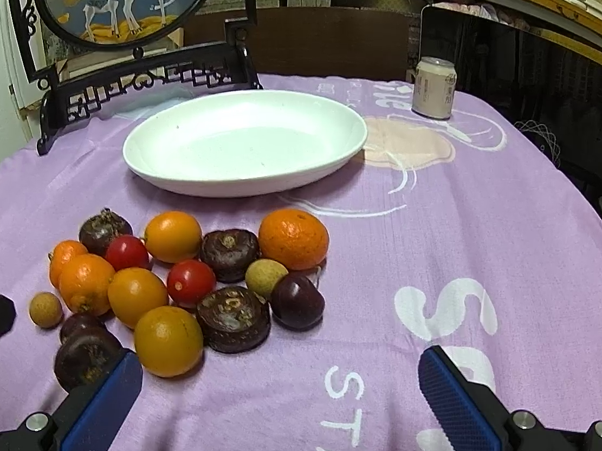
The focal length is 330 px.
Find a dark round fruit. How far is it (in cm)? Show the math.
Position in the image: (296, 301)
Edges: (276, 283), (317, 324)
Size in pixels = sqrt((317 - 276)**2 + (324 - 283)**2) = 58 px
Actual size ~ 3.1 cm
Depth = focal length * actual size / size in pixels = 330 * 3.1 / 58 = 17.6 cm
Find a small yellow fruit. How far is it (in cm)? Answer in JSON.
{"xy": [46, 311], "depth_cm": 18.0}
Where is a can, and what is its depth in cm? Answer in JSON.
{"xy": [435, 74], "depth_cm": 39.7}
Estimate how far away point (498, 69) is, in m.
1.85
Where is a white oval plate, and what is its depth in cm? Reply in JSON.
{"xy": [242, 142], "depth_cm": 36.3}
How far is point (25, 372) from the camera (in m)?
0.16
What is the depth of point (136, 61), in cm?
45.3
